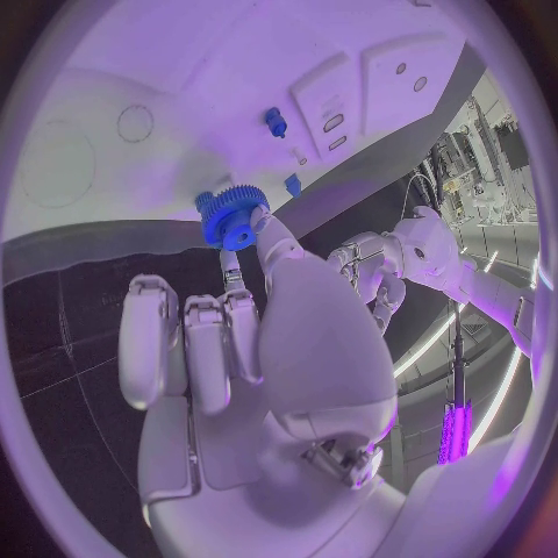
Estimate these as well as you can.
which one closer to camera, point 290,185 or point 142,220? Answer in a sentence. In this photo, of point 290,185 and point 142,220, the one closer to the camera is point 142,220.
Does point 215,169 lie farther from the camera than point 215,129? yes
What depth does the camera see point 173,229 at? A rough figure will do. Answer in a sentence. Along the camera's viewing axis, point 173,229 is 18 cm out.
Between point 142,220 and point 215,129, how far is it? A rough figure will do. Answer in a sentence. The 3D distance between point 215,129 and point 142,220 comes to 11 cm.
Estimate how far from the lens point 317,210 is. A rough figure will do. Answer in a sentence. The camera is separated from point 317,210 by 43 cm.
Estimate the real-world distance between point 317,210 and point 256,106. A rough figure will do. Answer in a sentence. The actual distance between point 317,210 and point 256,106 is close to 37 cm.
